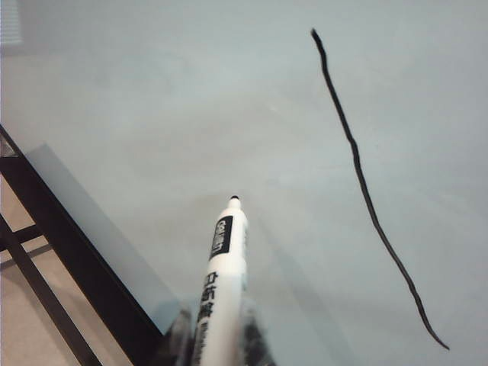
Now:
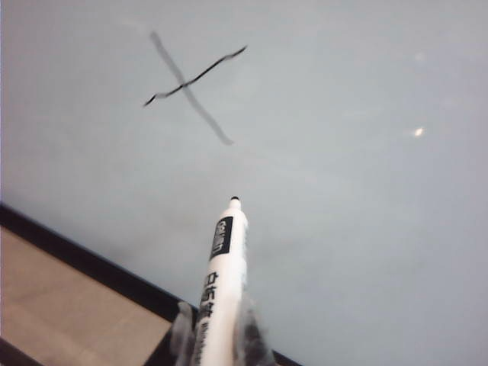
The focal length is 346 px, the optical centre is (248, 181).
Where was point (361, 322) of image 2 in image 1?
out of view
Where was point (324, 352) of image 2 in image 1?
out of view
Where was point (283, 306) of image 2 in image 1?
out of view
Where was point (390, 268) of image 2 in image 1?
out of view
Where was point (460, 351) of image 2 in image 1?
out of view
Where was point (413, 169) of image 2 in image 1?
out of view
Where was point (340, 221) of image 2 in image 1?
out of view
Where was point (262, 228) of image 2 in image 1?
out of view
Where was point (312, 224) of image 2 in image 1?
out of view
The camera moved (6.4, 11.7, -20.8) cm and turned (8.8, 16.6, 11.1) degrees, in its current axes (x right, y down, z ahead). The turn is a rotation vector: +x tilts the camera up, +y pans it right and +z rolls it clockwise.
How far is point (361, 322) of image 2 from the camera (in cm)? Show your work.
Same point in image 1: out of view, so can't triangulate
Depth by eye ≈ 36.4 cm
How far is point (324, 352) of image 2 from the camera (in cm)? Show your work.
Same point in image 1: out of view, so can't triangulate
Depth by eye ≈ 38.3 cm
